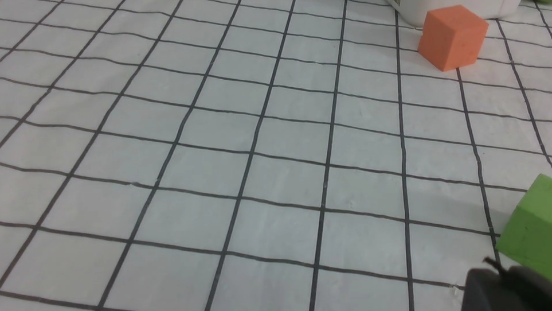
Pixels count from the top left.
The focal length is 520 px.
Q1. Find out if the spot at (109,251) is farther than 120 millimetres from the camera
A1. yes

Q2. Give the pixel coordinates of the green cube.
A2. (550,224)

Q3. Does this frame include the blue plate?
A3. no

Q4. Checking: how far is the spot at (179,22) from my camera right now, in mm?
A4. about 440 millimetres

